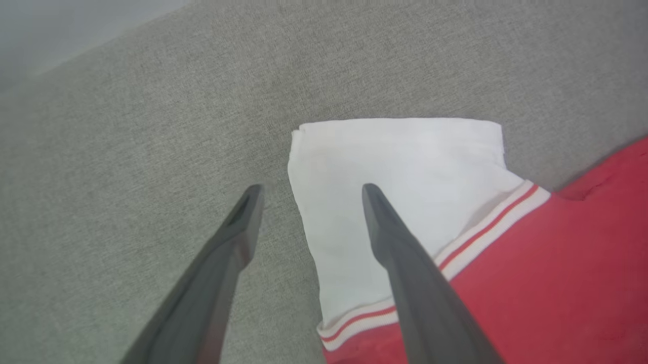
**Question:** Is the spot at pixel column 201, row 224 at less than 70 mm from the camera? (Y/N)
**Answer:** N

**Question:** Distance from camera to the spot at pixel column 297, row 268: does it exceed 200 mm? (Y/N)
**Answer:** N

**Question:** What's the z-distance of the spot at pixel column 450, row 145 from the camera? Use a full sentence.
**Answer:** From the lens, the spot at pixel column 450, row 145 is about 160 mm away.

